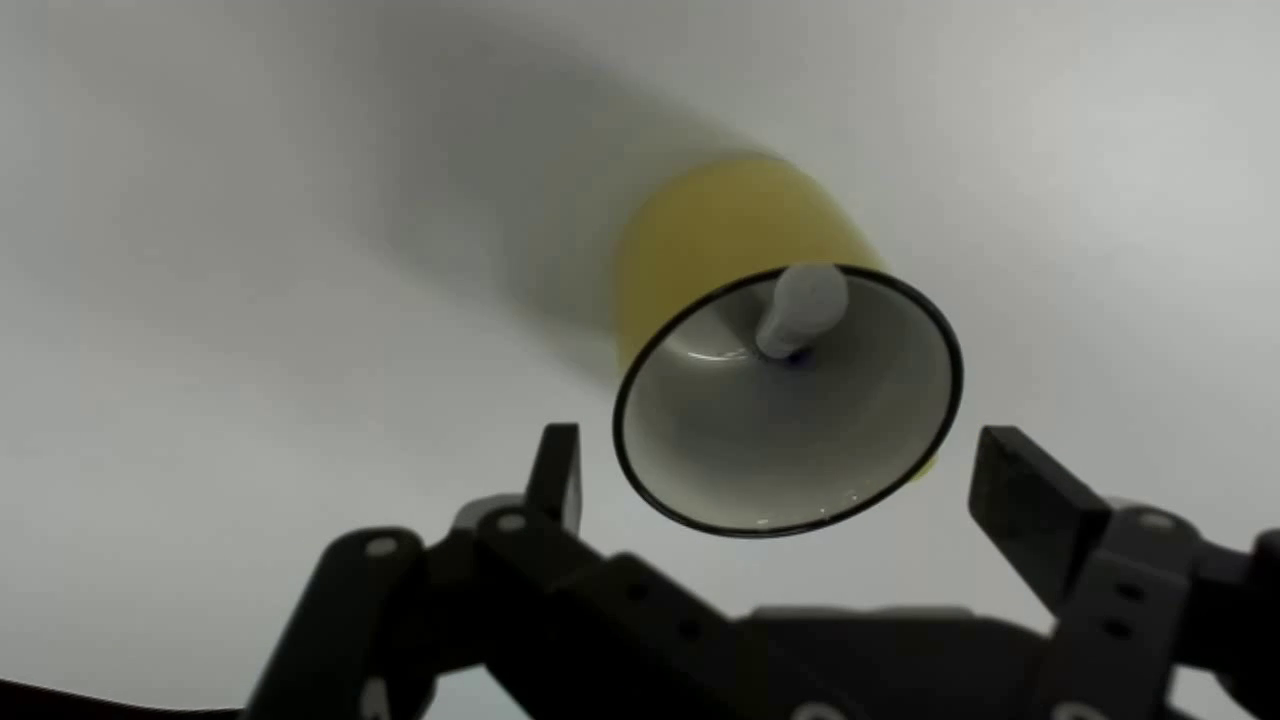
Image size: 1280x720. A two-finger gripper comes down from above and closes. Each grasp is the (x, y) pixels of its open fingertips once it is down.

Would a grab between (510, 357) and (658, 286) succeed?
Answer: No

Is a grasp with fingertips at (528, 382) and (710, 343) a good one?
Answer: Yes

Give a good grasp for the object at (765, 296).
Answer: [[819, 296], [942, 237]]

